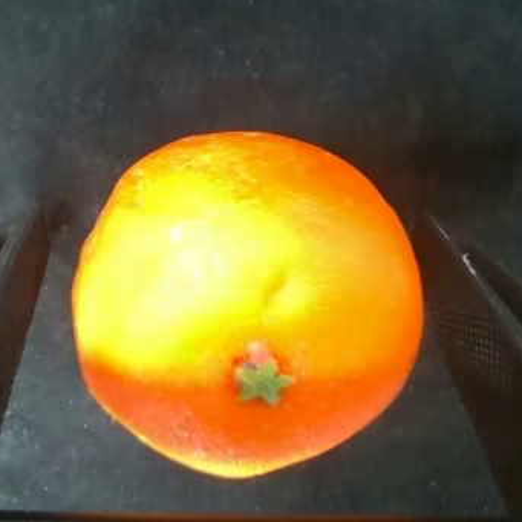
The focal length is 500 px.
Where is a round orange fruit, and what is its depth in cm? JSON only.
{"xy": [247, 290], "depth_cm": 8.2}
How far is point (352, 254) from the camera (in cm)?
8.6
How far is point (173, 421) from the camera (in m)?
0.09
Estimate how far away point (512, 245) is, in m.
0.14
